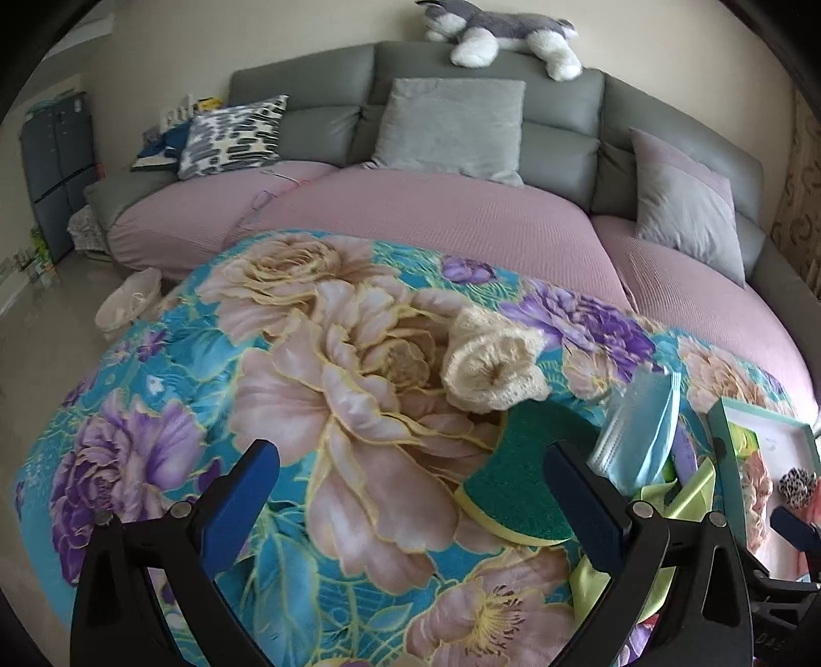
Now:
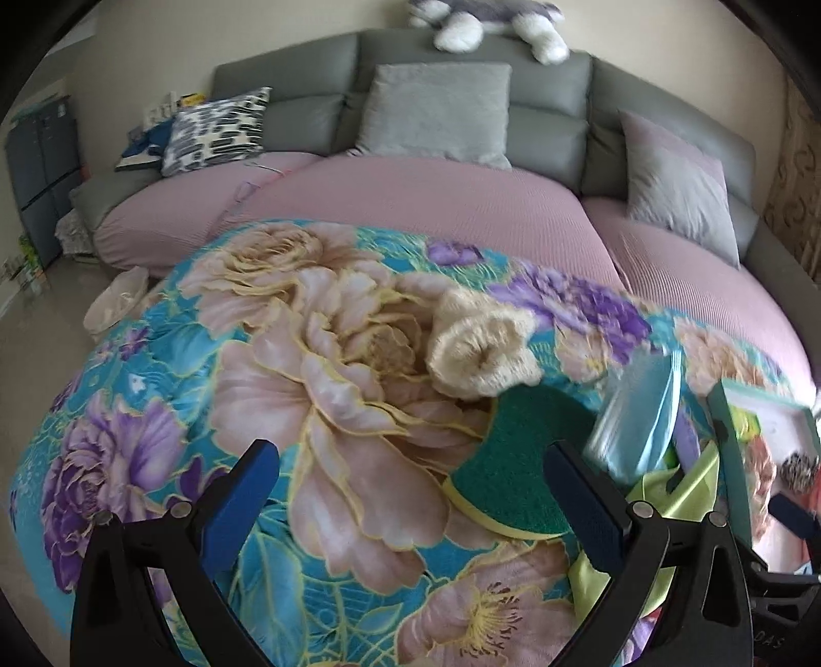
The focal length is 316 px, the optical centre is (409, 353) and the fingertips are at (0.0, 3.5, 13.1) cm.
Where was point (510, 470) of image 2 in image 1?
[519, 480]
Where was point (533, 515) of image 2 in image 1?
[538, 522]
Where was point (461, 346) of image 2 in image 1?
[474, 362]
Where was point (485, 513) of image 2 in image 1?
[493, 519]
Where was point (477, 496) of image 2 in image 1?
[487, 504]
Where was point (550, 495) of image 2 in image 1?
[554, 503]
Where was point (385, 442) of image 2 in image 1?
[400, 450]
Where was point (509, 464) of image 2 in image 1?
[518, 475]
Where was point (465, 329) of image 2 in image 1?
[479, 346]
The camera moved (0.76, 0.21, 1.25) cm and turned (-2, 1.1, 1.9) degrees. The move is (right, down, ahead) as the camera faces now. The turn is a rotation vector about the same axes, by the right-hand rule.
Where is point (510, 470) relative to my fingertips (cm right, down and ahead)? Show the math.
Match in image 1: (519, 480)
Lens distortion: too large to triangulate
Depth by eye ≈ 16.0 cm
Right of the camera ≈ 5.6 cm
Down from the camera ≈ 6.5 cm
Offset = (right, down, depth) - fingertips = (5.6, 6.5, 16.0) - (0.0, 3.5, 13.1) = (5.6, 3.0, 2.9) cm
Would the fingertips close on that exact spot? no
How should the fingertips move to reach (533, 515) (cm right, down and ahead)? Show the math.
Match in image 1: (538, 522)
Lens distortion: too large to triangulate
Depth by eye ≈ 14.3 cm
Right of the camera ≈ 6.6 cm
Down from the camera ≈ 8.6 cm
Offset = (right, down, depth) - fingertips = (6.6, 8.6, 14.3) - (0.0, 3.5, 13.1) = (6.6, 5.1, 1.2) cm
Would the fingertips close on that exact spot? no
